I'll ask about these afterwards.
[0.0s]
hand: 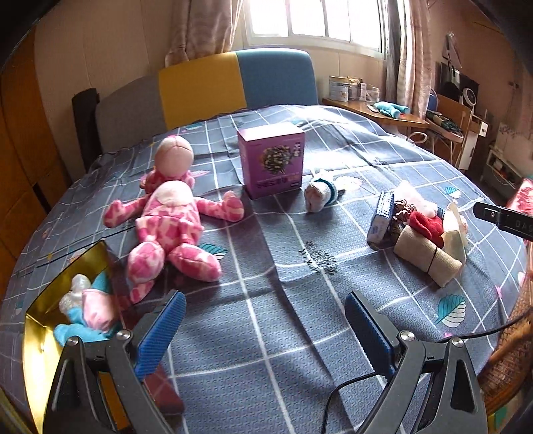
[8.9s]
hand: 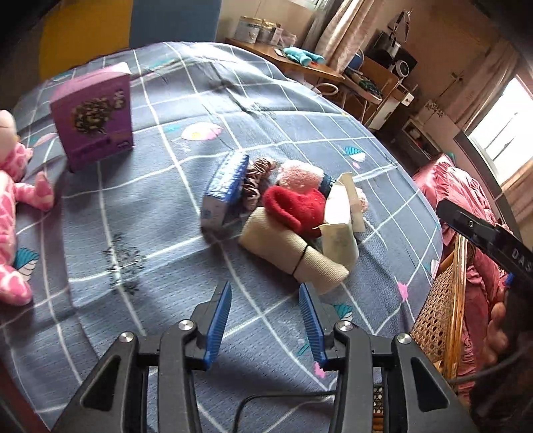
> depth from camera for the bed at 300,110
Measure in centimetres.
42.4 cm
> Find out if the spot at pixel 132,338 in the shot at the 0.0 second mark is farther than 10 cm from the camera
no
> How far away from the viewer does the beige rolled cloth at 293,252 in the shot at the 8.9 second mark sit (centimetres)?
18.5 cm
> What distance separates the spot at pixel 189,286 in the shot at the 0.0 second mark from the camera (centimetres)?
24.8 cm
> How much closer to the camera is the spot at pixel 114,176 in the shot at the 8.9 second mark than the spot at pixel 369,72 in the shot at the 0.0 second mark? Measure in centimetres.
82.3 cm
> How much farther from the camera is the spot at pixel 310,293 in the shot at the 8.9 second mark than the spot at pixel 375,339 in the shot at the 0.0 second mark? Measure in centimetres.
2.9 cm
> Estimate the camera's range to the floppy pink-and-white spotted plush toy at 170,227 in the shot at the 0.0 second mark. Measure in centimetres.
23.6 cm
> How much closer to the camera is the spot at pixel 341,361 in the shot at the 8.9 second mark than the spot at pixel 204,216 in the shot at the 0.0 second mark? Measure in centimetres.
28.4 cm
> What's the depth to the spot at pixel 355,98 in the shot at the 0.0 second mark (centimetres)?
108.2 cm
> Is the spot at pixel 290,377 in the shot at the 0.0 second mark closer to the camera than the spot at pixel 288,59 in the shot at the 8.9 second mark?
yes
